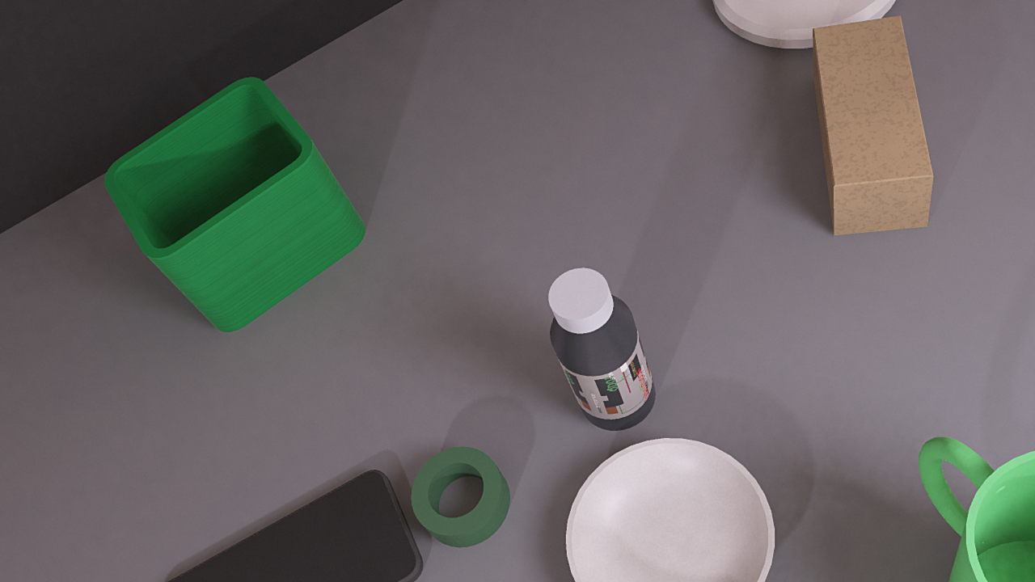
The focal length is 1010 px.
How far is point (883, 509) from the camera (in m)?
0.506
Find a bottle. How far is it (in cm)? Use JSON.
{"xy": [600, 351], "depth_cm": 50.2}
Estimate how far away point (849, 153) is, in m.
0.572
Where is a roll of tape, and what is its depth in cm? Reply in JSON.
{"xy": [442, 477], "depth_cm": 56.7}
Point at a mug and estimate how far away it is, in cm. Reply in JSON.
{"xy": [993, 509], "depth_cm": 43.1}
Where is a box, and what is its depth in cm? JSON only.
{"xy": [871, 128], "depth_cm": 57.8}
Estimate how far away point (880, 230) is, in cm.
59.3
